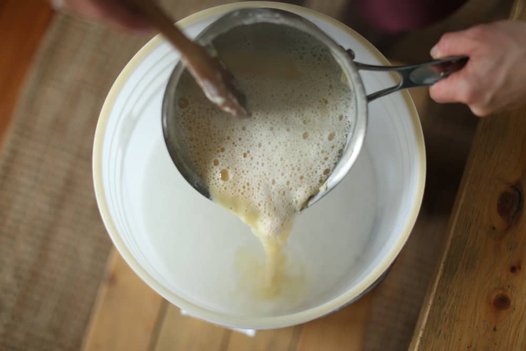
Input: Edge to edge, how wide is the saucepan at 347,68? Use mm. No need to be exact. Say it as you would aloud.
Output: One hundred eighty-six millimetres
Input: Q: distance between the saucepan handle at 416,72 and the saucepan at 347,68? Use mm. No need to be exact. Say it as you would aloud.
Output: Sixty-five millimetres
Input: What's the distance to the saucepan at 347,68 from the camera position? Use mm. No need to be exact. Say it as you would aloud.
Output: Six hundred twenty-four millimetres
